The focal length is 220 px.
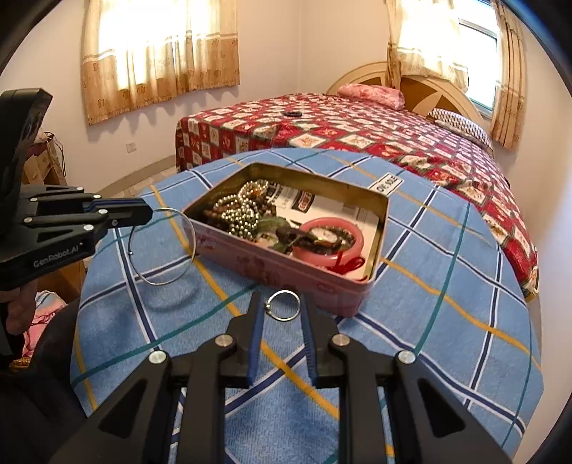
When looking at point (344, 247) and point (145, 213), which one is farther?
point (344, 247)

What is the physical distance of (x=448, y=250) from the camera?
226 millimetres

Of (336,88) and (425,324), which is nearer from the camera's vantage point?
(425,324)

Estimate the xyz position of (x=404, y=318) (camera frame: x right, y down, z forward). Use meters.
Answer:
(0.114, 0.068, 0.169)

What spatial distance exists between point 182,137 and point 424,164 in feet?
3.889

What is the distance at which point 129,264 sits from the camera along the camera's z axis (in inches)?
8.00

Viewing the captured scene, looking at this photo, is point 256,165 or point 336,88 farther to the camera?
point 336,88

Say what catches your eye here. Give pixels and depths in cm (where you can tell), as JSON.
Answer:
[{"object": "small silver ring", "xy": [283, 305]}, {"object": "red patterned cover", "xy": [358, 125]}, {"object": "dark bracelet", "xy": [291, 114]}, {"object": "open pink tin", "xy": [286, 275], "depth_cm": 18.0}, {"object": "pink bangle", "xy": [333, 243]}, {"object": "silver bangle", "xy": [168, 246]}]

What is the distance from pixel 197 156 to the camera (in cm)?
102.2

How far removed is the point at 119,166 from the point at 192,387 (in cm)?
210.1

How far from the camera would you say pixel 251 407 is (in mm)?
122

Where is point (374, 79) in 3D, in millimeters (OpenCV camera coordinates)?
(998, -1722, 1654)

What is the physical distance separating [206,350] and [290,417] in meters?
0.101

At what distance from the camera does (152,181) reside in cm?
165.4

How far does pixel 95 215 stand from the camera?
108 millimetres

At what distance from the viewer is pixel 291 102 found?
1.172 meters

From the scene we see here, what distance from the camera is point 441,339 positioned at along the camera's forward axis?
0.474 ft

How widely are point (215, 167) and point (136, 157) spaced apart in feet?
5.792
